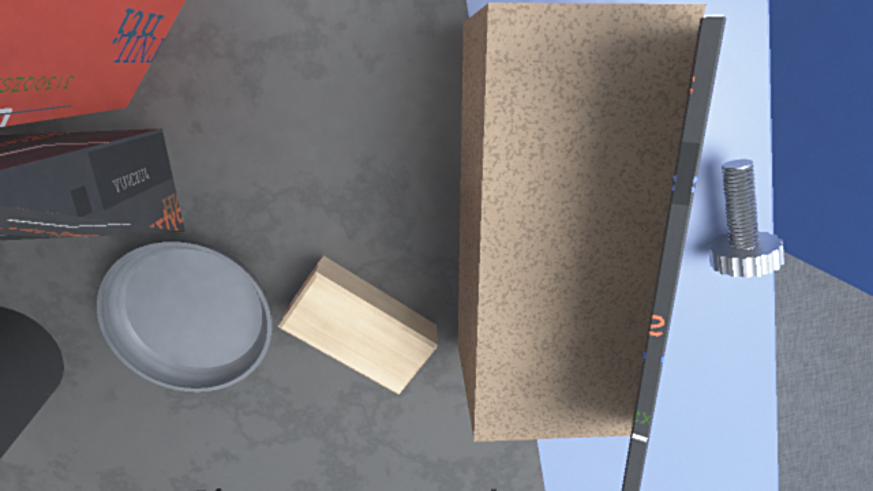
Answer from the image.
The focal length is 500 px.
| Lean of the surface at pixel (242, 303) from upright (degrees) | 90 |
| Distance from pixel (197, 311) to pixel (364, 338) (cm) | 6.8 |
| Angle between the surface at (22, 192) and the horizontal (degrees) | 90 |
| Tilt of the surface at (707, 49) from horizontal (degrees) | 30 |
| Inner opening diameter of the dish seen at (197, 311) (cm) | 6.0 |
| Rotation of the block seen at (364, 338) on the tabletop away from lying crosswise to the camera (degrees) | 36 |
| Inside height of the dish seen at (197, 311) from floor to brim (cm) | 0.8 |
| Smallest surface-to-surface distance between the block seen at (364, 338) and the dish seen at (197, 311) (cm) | 0.4 |
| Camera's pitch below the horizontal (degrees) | 70 |
